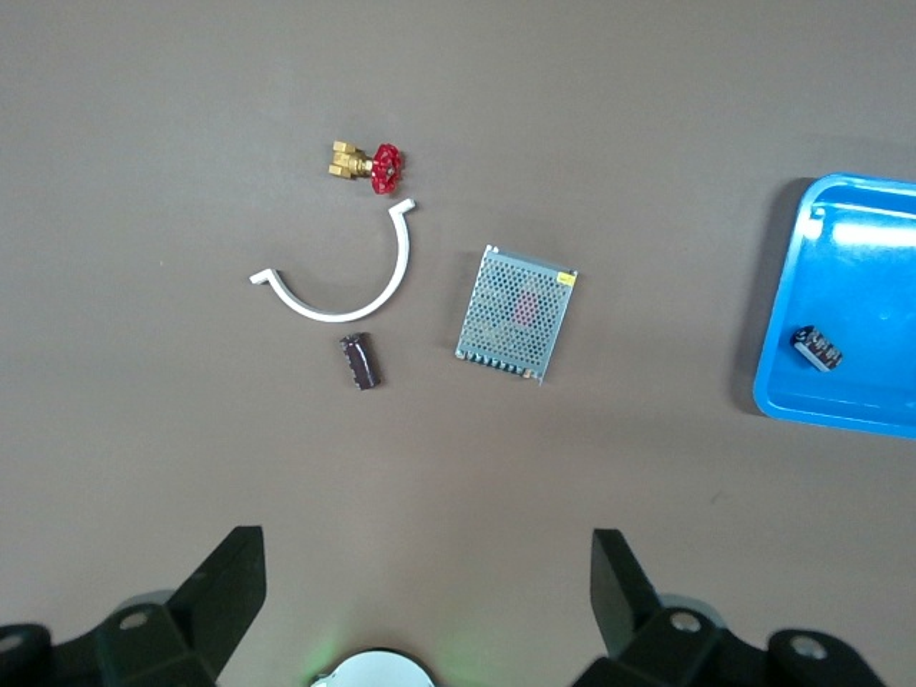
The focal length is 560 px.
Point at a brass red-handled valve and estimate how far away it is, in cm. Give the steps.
Position in the image: (351, 163)
Endpoints: (332, 159), (400, 171)
Apparent span = √((400 - 332)² + (171 - 159)²) = 69 px
Real span ≈ 7.3 cm
Distance = focal length · real span / apparent span = 560 · 7.3 / 69 = 59.2 cm
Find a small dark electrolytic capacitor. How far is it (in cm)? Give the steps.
Position in the image: (354, 344)
Endpoints: (352, 334), (367, 387)
Apparent span = √((367 - 352)² + (387 - 334)²) = 55 px
Real span ≈ 6.3 cm
Distance = focal length · real span / apparent span = 560 · 6.3 / 55 = 64.1 cm
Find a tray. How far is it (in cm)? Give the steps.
Position in the image: (848, 282)
Endpoints: (832, 425), (868, 177)
Apparent span = √((868 - 832)² + (425 - 177)²) = 251 px
Real span ≈ 26.2 cm
Distance = focal length · real span / apparent span = 560 · 26.2 / 251 = 58.5 cm
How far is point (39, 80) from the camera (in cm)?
59.9
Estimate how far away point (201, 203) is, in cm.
61.8
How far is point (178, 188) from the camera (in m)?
0.62
